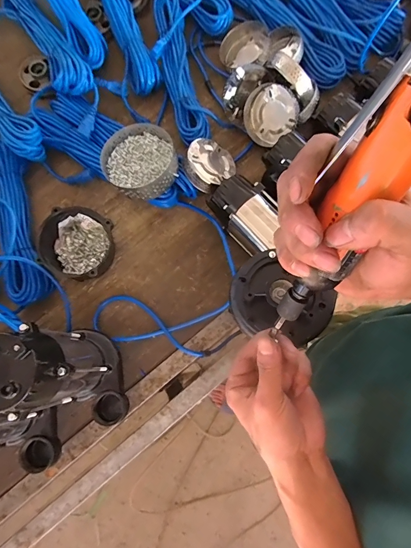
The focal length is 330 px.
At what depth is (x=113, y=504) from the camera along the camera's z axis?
1.272m

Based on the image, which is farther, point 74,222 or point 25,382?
point 74,222

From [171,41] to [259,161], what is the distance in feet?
1.043

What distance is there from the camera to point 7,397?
353 mm

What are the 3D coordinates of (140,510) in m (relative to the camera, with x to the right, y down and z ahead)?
(-0.251, 0.930, 1.236)

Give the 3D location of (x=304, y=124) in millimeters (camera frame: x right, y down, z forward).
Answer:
(207, -304, 684)

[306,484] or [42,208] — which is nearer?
[306,484]

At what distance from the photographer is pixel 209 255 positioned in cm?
65.4

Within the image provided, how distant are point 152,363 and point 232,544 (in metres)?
1.100

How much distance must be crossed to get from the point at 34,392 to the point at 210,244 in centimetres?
40.1

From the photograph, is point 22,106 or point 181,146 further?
point 22,106

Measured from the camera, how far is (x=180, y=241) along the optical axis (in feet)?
2.201

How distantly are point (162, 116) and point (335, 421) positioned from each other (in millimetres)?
679

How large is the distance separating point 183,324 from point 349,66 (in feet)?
2.083

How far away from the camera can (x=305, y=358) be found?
0.305 metres

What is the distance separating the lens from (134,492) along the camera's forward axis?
49.14 inches

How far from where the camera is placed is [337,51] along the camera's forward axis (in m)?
0.704

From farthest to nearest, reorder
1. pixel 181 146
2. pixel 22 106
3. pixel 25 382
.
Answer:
1. pixel 22 106
2. pixel 181 146
3. pixel 25 382

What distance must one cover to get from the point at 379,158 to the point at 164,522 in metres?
1.541

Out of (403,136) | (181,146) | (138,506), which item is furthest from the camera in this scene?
(138,506)

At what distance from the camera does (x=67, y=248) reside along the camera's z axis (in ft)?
2.152

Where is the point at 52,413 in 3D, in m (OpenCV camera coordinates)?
(-0.257, 0.240, 0.559)

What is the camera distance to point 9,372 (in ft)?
1.211
